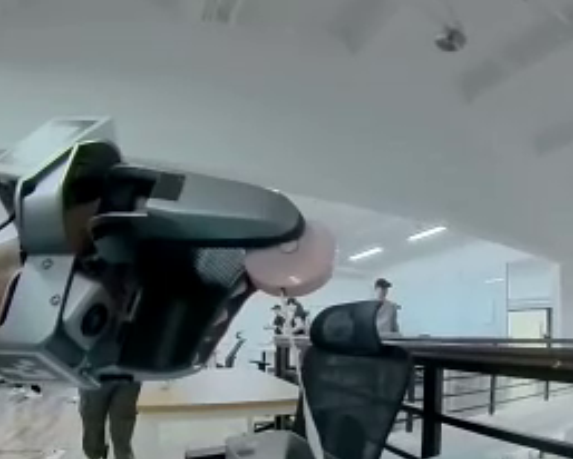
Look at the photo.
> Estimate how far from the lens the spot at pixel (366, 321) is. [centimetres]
94.2 cm.
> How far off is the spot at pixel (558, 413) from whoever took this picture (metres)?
3.060 m.
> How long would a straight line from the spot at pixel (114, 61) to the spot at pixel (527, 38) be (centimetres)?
329.5 cm.
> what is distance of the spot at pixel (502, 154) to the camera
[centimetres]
357.6 cm.
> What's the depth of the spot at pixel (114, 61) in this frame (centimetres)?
225.8 cm.
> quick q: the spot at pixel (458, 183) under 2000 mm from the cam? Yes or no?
No.
